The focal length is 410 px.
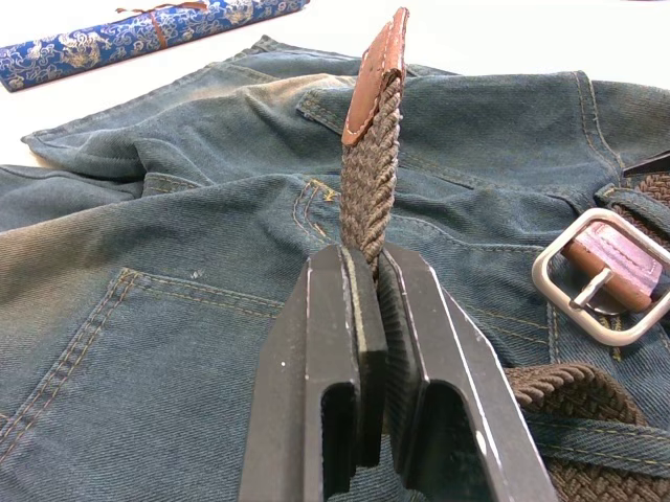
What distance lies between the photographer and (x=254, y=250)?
0.645 ft

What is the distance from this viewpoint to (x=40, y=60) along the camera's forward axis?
457 millimetres

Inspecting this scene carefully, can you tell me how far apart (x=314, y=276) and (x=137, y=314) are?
0.14 m

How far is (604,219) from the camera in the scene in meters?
0.16

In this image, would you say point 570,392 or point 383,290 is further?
point 570,392

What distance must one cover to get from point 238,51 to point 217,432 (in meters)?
0.47

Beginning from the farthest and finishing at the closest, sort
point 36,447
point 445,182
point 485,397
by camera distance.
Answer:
point 445,182
point 36,447
point 485,397

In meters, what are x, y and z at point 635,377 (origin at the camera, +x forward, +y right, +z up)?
(0.135, 0.101, -0.043)

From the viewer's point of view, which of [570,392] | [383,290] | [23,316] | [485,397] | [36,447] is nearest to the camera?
[485,397]

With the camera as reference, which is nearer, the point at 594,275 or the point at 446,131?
the point at 594,275

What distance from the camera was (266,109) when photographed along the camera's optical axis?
274mm

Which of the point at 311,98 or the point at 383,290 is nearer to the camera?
the point at 383,290

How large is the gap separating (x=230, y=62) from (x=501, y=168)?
12.86 inches

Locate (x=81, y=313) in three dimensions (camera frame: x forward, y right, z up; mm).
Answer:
(184, -114, -29)

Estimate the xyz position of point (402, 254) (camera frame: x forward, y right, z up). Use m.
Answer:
(0.082, 0.014, -0.001)

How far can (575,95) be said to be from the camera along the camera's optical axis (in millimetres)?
251

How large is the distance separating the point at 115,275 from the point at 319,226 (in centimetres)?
10.1

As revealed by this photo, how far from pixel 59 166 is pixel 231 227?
7.17 inches

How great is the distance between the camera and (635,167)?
216 millimetres

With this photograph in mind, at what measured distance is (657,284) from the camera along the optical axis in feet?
0.50

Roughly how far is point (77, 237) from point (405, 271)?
0.621 feet

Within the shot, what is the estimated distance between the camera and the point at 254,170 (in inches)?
9.64

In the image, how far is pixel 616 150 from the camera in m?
0.23
